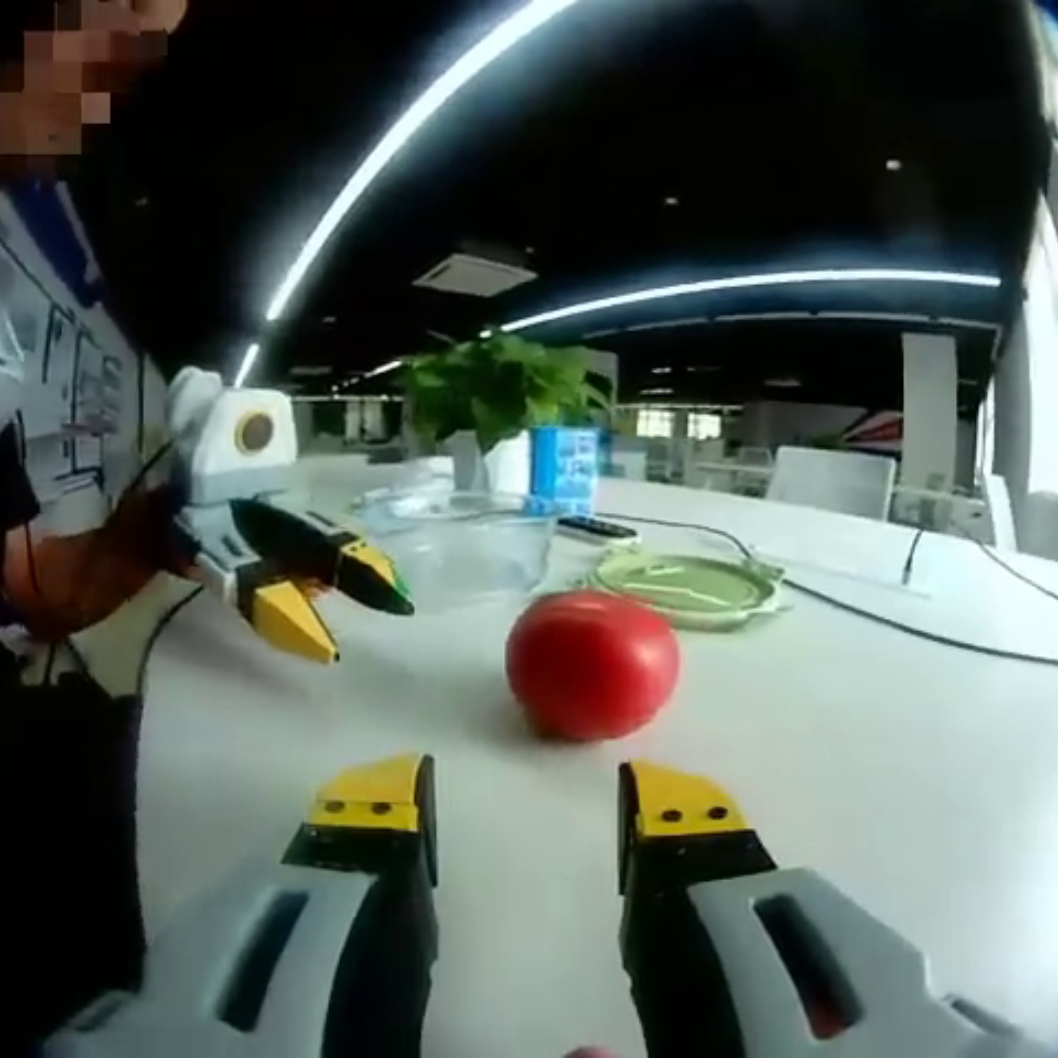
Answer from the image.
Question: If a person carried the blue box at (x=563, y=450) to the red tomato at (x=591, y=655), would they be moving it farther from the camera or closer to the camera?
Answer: closer

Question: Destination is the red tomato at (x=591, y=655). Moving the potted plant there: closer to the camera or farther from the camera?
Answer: closer

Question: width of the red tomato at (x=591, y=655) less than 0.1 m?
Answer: yes

